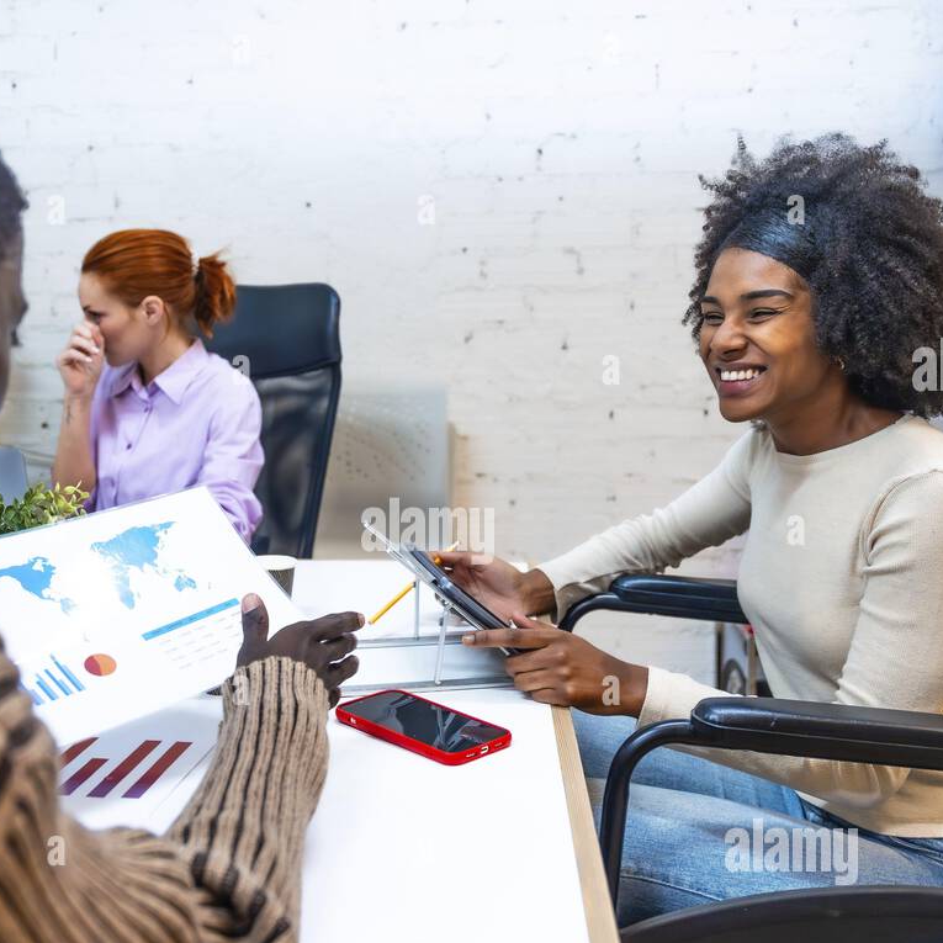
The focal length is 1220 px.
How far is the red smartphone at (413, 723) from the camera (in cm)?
114.9
